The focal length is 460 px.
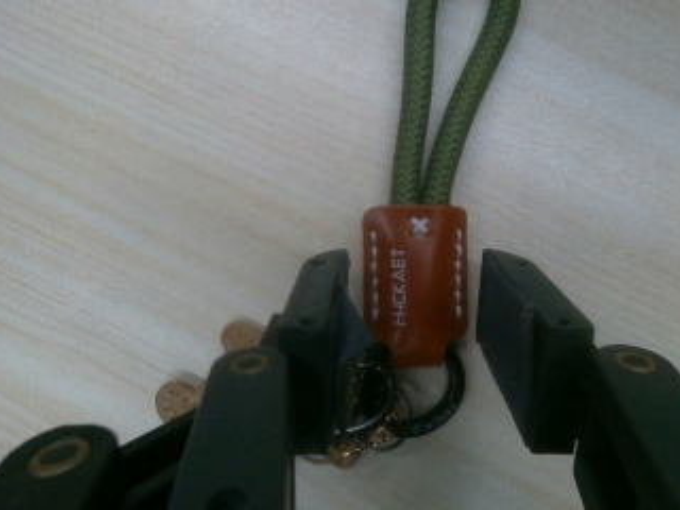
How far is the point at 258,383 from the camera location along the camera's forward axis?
6.5 centimetres

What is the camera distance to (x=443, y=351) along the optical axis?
121 millimetres

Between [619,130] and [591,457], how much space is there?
8.8 cm

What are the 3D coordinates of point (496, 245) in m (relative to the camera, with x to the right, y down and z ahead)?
(0.042, -0.003, 0.122)

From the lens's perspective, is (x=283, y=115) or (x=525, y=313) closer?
(x=525, y=313)

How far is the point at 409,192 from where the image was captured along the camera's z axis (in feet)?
0.394

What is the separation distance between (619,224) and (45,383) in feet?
0.551

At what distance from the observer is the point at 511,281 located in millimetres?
83

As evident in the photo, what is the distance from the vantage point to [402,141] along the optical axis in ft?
0.391

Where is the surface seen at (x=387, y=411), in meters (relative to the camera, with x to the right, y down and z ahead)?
(0.013, 0.041, 0.121)

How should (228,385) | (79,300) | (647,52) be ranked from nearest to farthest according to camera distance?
(228,385) < (647,52) < (79,300)

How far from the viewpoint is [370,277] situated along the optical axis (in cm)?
12.1

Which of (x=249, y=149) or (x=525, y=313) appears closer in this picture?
(x=525, y=313)

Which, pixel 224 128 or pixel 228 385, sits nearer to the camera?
pixel 228 385

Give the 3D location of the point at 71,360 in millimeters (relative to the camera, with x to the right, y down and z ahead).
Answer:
(-78, 30, 138)

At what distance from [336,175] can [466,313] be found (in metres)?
0.051

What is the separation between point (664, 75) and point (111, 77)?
0.485 feet

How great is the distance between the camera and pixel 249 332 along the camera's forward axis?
0.131 m

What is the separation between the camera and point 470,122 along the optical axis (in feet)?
0.387

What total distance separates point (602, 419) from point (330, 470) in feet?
0.291

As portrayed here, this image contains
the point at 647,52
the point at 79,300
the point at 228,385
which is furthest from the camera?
the point at 79,300

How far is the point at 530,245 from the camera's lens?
4.77 inches
